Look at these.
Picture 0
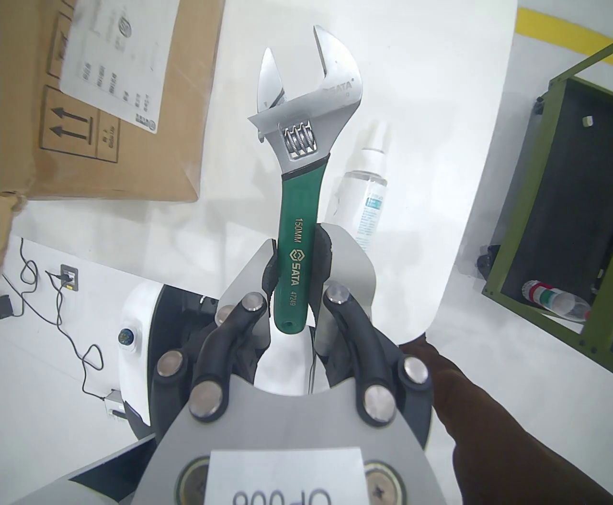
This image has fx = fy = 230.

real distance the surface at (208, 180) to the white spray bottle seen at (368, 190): 17.4 centimeters
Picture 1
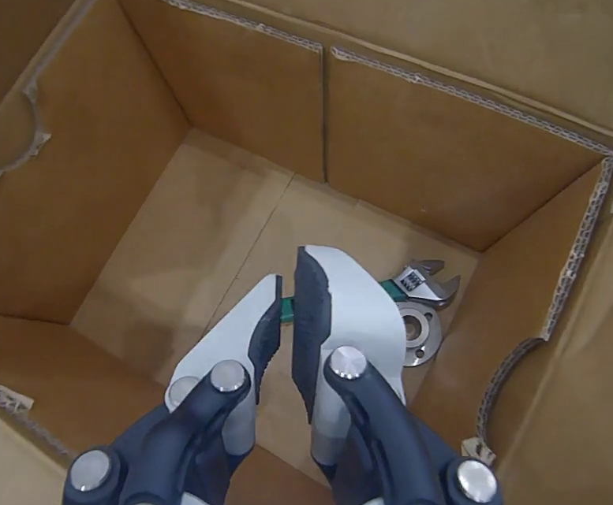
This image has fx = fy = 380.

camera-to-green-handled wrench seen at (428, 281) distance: 29.8 centimeters
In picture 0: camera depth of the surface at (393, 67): 20.4 centimeters
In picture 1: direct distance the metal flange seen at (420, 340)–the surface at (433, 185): 11.5 centimeters
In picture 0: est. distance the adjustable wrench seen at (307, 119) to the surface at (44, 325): 189.4 centimeters
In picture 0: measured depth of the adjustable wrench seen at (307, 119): 9.7 centimeters
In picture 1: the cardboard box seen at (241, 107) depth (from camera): 28.5 centimeters
